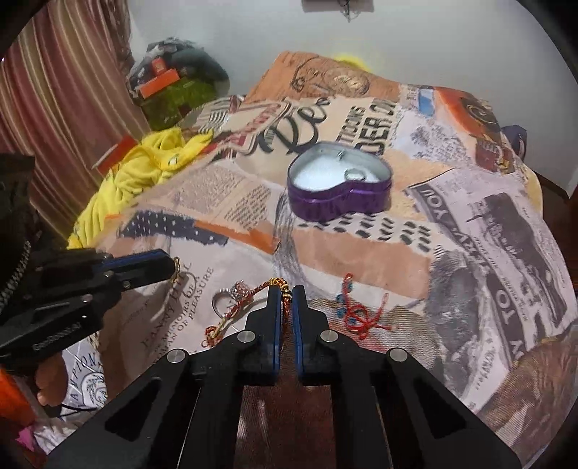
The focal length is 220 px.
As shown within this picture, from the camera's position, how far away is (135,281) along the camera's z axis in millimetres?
115

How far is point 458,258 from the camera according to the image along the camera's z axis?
134 millimetres

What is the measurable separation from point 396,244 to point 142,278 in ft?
0.600

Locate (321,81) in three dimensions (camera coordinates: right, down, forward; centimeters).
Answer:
(10.1, -40.0, 45.8)

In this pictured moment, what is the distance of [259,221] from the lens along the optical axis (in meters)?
0.191

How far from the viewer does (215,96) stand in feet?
4.852

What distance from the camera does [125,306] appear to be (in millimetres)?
164

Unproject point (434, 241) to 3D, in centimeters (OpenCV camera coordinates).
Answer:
(12.5, 0.2, 15.2)

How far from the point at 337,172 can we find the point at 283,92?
43.7 centimetres

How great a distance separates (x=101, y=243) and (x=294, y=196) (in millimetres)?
306

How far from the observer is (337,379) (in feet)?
0.198

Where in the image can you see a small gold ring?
(176, 271)

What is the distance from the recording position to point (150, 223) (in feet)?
0.672

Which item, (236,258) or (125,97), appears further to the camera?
(125,97)

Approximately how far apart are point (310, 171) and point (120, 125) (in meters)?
1.824

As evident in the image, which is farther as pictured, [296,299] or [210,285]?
[210,285]

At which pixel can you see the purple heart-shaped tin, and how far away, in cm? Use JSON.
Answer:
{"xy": [338, 188], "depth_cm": 17.9}

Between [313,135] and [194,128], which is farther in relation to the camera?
[194,128]

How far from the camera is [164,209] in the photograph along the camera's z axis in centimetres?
20.7
